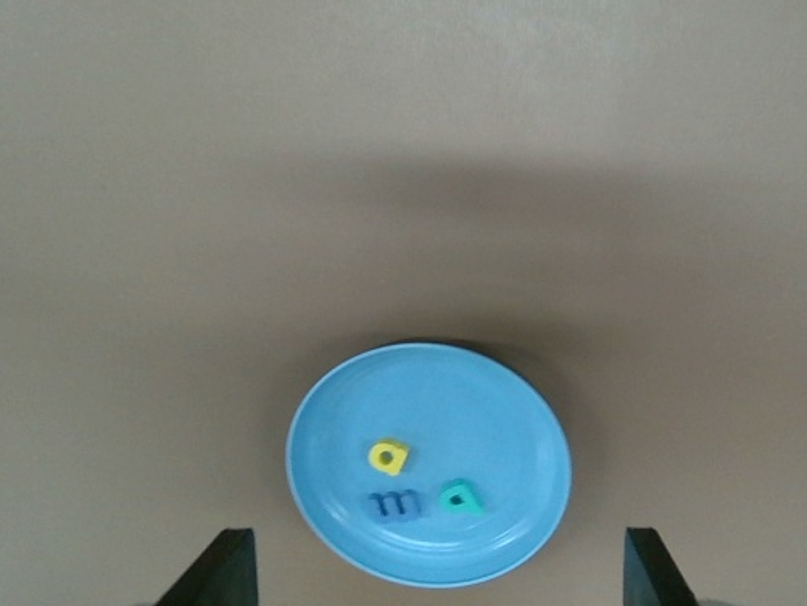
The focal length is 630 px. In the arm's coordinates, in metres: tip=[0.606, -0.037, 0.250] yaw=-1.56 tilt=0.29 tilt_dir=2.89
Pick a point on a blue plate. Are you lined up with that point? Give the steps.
Blue plate: at (479, 492)
Going straight down, the gripper lands at: (494, 257)
Gap right in the image ≈ -0.013 m
Gap up in the image ≈ -0.174 m
Image right, in the arm's axes = (cos(yaw), sin(yaw)) = (cos(-1.56), sin(-1.56)) = (0.011, -1.000)
Image up, in the arm's axes = (-sin(yaw), cos(yaw)) = (1.000, 0.011)
Move = gap right × image right + gap up × image up = -0.013 × (0.011, -1.000) + (-0.174) × (1.000, 0.011) = (-0.174, 0.011) m
Target = tip + move = (0.606, -0.037) + (-0.174, 0.011) = (0.432, -0.026) m
Length of the move = √((-0.174)² + 0.011²) = 0.174 m
Lined up (within 0.02 m)? 0.174 ≥ 0.02, so no
